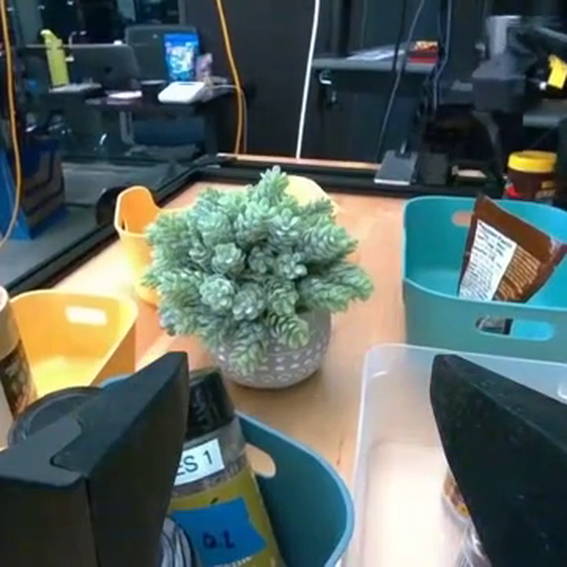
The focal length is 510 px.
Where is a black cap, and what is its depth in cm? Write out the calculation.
Position in the image: (211, 410)
Opposite edges: (210, 367), (210, 432)
Apparent span = 432 − 367 = 65 px
Actual span ≈ 2.6 cm
Depth = focal length × actual span ÷ apparent span = 510 × 2.6 ÷ 65 = 20.4 cm
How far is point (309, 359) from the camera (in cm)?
35.8
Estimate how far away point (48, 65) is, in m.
2.50
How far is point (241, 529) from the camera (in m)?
0.20
